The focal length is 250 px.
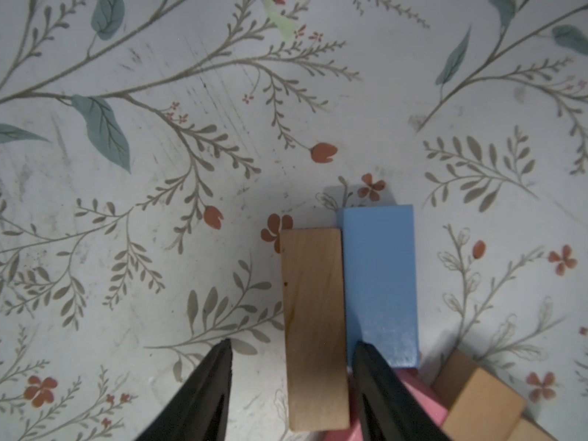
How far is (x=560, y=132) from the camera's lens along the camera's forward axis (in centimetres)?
11.1

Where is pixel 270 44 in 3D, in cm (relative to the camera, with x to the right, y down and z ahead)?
(-1.1, -7.5, 11.2)

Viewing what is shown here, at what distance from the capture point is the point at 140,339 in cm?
11.5

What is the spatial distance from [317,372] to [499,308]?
8.8 centimetres

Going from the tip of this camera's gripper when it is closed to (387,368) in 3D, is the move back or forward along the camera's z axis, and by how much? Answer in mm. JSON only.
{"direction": "back", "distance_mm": 17}

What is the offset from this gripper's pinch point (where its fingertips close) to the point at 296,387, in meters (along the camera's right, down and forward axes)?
(-0.001, 0.014, 0.005)

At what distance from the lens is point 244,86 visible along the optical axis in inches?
4.43

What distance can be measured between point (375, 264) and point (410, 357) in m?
0.04

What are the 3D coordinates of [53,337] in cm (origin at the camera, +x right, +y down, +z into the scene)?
(-11.0, 5.0, 11.5)

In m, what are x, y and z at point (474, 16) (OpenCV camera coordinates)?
(0.083, -0.088, 0.111)

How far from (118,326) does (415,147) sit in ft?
0.51

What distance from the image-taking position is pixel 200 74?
113 mm

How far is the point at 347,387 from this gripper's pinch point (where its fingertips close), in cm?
2.6

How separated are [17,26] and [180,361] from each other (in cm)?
16.2

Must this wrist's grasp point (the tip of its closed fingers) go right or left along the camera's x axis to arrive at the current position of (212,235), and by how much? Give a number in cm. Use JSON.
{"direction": "left", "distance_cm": 3.9}

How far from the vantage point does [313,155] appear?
11.3 cm

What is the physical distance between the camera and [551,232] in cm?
11.2

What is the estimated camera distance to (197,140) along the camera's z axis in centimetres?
11.3

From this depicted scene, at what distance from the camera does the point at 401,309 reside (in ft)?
0.33

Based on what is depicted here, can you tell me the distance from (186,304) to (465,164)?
14.1 centimetres

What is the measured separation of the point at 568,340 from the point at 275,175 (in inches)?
6.00

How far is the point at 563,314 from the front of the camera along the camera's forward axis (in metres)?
0.11
